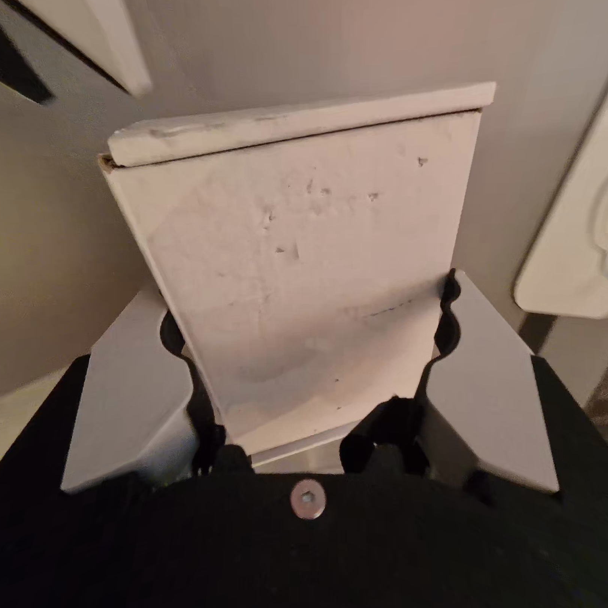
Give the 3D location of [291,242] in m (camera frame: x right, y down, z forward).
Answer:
(-0.004, -0.020, 0.094)

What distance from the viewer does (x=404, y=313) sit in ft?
0.408

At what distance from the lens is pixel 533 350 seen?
0.323 metres

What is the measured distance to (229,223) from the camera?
8.5cm

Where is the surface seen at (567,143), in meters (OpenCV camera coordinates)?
(0.204, -0.124, 0.222)

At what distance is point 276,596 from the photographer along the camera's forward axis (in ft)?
0.137

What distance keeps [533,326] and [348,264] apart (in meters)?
0.300

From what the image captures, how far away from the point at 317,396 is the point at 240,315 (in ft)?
0.195

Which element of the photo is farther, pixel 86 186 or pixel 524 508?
pixel 86 186

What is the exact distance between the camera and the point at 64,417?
0.068 m

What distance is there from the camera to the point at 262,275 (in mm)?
98

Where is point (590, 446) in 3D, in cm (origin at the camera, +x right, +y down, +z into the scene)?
(5.9, 2.9, 6.1)

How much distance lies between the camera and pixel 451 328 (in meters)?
0.096

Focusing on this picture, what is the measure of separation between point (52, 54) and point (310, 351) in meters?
0.176

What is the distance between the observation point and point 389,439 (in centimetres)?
8.9

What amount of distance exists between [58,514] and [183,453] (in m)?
0.022

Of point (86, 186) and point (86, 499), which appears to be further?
point (86, 186)

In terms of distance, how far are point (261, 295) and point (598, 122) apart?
29.5 cm

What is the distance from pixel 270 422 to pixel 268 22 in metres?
0.198

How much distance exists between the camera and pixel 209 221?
0.084m
